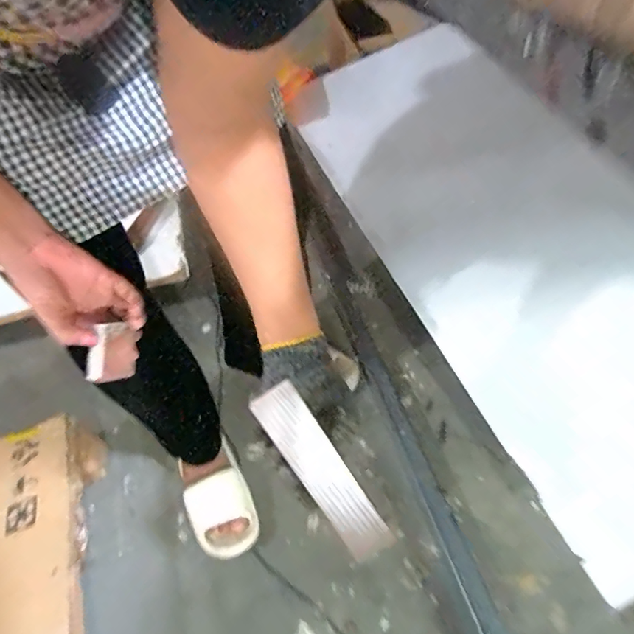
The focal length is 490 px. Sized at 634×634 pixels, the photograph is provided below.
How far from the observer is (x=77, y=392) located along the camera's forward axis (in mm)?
1210

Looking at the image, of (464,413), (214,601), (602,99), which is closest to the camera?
(602,99)

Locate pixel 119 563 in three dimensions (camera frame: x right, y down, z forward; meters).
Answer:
(-0.357, 0.447, 0.880)

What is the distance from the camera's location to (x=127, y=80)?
0.485m

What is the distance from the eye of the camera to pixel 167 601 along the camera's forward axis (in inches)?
33.23

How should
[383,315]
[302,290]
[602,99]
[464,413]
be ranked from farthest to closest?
[383,315] → [464,413] → [302,290] → [602,99]

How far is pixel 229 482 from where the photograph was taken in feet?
2.922

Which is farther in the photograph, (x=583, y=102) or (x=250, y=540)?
(x=250, y=540)

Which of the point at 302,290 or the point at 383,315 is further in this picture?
the point at 383,315

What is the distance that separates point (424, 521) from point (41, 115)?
0.799 metres

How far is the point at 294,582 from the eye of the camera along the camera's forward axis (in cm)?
82.4

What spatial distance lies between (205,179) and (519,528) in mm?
788

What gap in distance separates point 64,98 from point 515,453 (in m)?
0.757

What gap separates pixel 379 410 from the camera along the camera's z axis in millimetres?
949

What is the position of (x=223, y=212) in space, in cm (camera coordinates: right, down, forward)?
(-8.2, -9.1, 42.2)

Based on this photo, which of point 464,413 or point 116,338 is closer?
point 116,338

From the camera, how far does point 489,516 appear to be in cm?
85.0

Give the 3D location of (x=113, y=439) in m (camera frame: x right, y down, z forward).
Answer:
(-0.421, 0.255, 1.007)

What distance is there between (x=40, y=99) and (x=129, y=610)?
2.675 feet

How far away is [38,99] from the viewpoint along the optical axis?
45.3 cm

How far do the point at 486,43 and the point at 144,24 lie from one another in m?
0.343

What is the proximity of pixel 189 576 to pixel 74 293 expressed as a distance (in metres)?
0.606

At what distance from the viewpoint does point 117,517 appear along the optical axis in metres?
0.928
